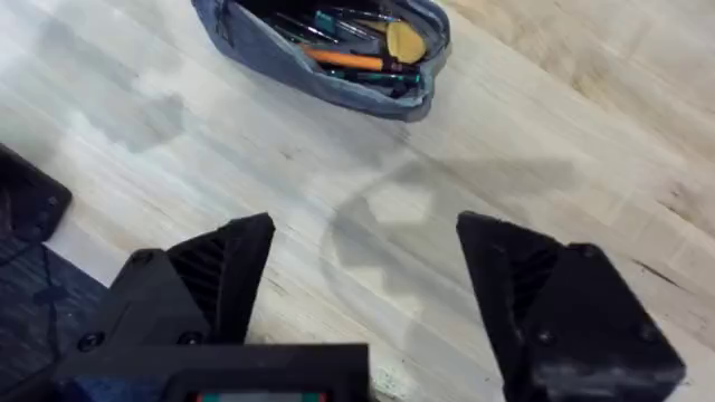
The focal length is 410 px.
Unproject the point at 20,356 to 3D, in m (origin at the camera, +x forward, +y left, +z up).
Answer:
(1.452, 1.217, -0.575)

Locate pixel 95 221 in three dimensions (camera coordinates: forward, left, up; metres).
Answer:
(0.454, 0.297, -0.029)

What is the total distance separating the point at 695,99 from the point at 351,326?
0.405 meters

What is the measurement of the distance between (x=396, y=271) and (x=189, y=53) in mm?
315

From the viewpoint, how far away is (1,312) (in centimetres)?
143.7

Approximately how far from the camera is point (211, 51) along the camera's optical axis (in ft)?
1.392

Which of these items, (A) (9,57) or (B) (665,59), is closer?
(B) (665,59)

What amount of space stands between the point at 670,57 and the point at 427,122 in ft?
0.770

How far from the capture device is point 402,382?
1.445ft

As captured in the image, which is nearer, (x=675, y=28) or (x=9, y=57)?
(x=675, y=28)

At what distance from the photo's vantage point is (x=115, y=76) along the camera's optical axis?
436 mm

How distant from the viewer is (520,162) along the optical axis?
16.04 inches

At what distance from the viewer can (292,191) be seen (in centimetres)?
43.1

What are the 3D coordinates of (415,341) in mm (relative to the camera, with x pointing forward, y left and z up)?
(435, -56, -155)

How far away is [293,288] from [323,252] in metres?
0.052

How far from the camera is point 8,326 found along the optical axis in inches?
56.73

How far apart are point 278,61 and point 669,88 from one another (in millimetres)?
367

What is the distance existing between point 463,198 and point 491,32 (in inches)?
6.46

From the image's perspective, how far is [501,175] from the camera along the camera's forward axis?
0.410 m

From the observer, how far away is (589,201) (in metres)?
0.405
